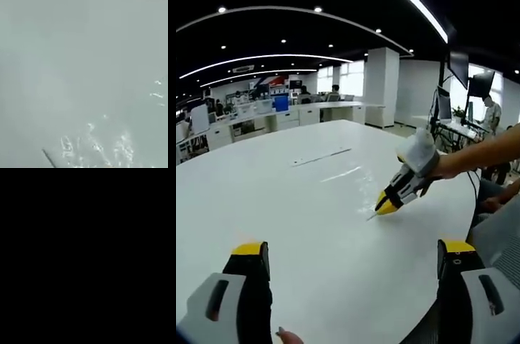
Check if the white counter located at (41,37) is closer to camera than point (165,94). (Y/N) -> N
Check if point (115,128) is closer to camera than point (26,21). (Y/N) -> Y
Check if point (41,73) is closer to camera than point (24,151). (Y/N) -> N
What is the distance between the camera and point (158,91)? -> 20.0 centimetres
